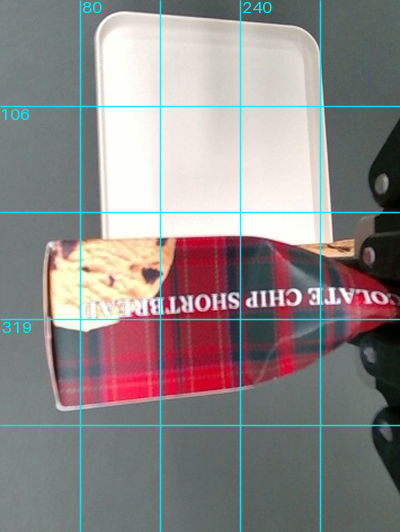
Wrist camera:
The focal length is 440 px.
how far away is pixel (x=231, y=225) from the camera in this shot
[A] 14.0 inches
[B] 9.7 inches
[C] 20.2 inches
[C] 20.2 inches
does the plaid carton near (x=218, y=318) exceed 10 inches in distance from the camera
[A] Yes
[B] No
[B] No
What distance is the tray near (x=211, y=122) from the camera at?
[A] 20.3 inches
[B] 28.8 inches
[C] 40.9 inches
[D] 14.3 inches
[A] 20.3 inches
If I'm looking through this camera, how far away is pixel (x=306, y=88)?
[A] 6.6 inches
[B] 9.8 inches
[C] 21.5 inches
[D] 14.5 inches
[C] 21.5 inches
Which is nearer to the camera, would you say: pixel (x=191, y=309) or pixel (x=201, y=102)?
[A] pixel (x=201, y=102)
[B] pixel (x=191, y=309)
[B] pixel (x=191, y=309)
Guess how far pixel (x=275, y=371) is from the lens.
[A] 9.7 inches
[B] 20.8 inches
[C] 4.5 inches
[C] 4.5 inches
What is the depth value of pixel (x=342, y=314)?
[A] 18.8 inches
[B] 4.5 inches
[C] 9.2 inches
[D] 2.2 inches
[B] 4.5 inches
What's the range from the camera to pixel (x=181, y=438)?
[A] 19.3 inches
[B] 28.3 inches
[A] 19.3 inches
